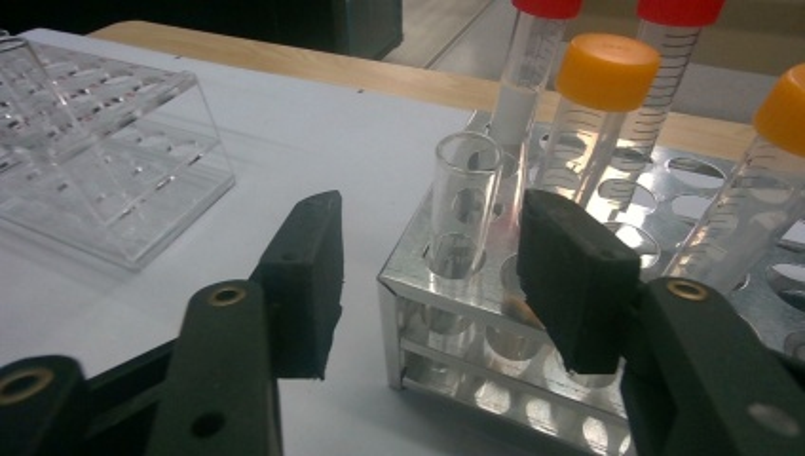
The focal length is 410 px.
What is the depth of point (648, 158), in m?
0.15
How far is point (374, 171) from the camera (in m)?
0.27
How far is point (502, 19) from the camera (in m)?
2.45
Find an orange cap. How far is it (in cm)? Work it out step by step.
Location: (610, 63)
Edges: (565, 58), (650, 86)
Size in the image = sqrt((650 - 565)**2 + (86 - 58)**2) = 89 px
Actual size ~ 2.0 cm
Depth = focal length * actual size / size in the image = 410 * 2.0 / 89 = 9.2 cm
